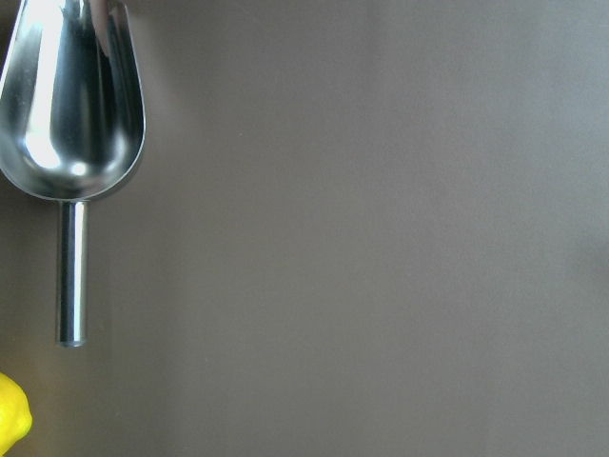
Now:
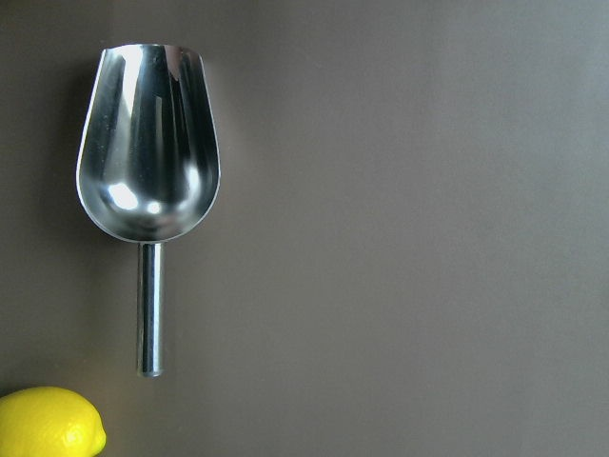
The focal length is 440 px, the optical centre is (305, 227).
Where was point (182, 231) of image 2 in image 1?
[105, 189]
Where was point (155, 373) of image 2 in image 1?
[76, 343]
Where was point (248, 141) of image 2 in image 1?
[184, 101]
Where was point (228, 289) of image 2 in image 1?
[166, 260]
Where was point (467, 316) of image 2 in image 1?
[423, 288]
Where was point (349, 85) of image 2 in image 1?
[289, 41]
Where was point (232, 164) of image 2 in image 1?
[167, 125]
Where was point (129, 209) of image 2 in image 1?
[50, 168]
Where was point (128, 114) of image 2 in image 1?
[52, 70]
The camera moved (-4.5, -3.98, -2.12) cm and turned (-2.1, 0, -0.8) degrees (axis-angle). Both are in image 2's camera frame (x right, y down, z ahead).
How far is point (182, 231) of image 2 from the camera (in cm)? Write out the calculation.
In image 1: (105, 189)
Lens distortion: small
Corrected for the turn = (105, 189) rotated by (2.1, 0, 0.8) degrees = (105, 170)
Shift in x = 105 - 182 = -77 px
Pixels from centre = 105 - 305 = -200 px
Depth = (focal length × move right - pixels from centre × move ahead) / shift = (440 × (-4.5) - (-200) × (-2.12)) / (-77) = (-1980 - 424) / (-77) = -2404 / (-77) = 31.2 cm
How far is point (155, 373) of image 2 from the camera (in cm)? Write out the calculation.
In image 1: (76, 343)
Lens distortion: small
Corrected for the turn = (76, 343) rotated by (2.1, 0, 0.8) degrees = (77, 323)
Shift in x = 77 - 155 = -78 px
Pixels from centre = 77 - 305 = -228 px
Depth = (focal length × move right - pixels from centre × move ahead) / shift = (440 × (-4.5) - (-228) × (-2.12)) / (-78) = (-1980 - 483.36) / (-78) = -2463.36 / (-78) = 31.6 cm
